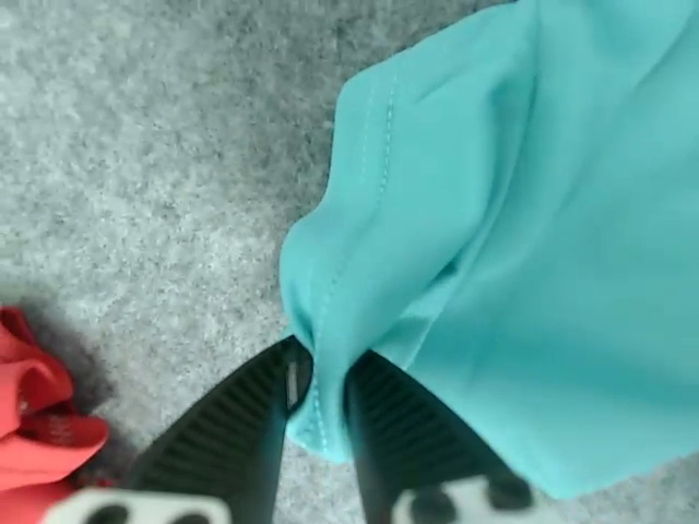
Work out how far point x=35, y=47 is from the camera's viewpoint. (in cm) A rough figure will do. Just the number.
13
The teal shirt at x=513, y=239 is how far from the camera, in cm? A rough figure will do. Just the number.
13
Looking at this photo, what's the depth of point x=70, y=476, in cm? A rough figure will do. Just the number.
18
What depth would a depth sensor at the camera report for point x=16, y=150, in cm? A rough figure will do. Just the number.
14
